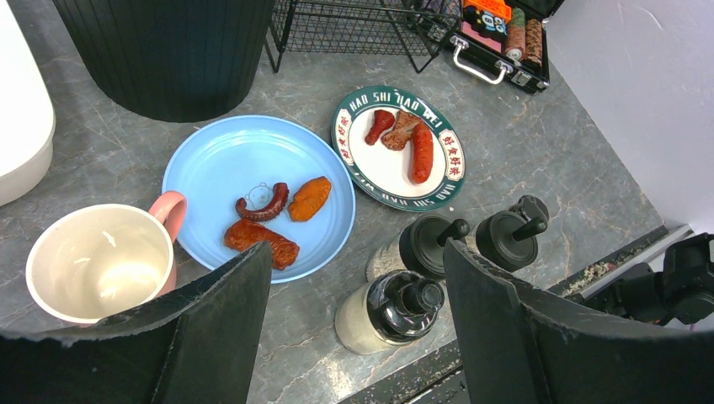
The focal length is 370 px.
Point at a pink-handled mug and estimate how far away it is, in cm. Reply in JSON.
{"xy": [100, 268], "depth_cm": 30.1}
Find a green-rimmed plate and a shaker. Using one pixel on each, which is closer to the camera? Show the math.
Green-rimmed plate: pixel (378, 164), depth ≈ 48.6 cm
Shaker: pixel (385, 316), depth ≈ 28.9 cm
Compare the depths: 28.9 < 48.6
Closer to the camera: shaker
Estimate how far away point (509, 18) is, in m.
0.72
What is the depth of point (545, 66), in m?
0.71
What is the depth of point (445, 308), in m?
0.44
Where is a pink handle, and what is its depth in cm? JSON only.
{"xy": [167, 209], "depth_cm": 28.2}
